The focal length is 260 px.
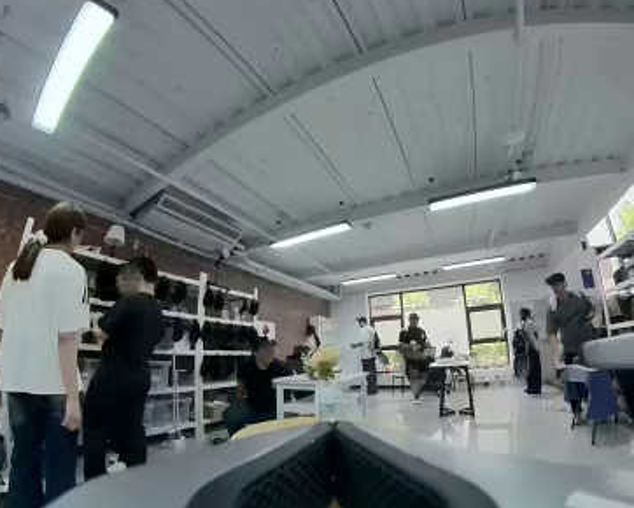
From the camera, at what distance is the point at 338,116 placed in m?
2.236

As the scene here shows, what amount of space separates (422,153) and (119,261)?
10.597 feet

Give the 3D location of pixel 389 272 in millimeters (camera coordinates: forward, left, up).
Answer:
(5448, -1544, -371)

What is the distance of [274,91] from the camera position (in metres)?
1.972

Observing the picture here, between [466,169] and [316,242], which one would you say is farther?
[316,242]

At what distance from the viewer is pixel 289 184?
3157mm

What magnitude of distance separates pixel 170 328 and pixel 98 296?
839 mm

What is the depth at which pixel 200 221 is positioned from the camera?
3.269 m

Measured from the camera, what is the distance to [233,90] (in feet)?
6.321

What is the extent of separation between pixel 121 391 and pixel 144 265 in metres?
0.871

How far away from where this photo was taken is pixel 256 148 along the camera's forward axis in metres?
2.565

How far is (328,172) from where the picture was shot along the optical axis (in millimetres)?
2959

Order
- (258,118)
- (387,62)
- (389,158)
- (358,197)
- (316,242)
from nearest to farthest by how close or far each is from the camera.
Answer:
(387,62), (258,118), (389,158), (358,197), (316,242)

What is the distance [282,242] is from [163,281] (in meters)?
1.636

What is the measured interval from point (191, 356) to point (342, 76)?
3.186m

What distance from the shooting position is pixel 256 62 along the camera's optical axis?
5.655ft

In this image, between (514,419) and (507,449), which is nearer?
(507,449)

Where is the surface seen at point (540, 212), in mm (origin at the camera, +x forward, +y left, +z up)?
(3458, -3557, 784)

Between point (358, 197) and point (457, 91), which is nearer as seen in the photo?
point (457, 91)

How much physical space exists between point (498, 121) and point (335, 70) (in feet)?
5.261

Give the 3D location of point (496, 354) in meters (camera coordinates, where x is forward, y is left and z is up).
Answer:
(4.735, -3.944, -2.109)

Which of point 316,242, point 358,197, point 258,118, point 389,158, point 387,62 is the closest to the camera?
point 387,62

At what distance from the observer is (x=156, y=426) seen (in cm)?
214.3
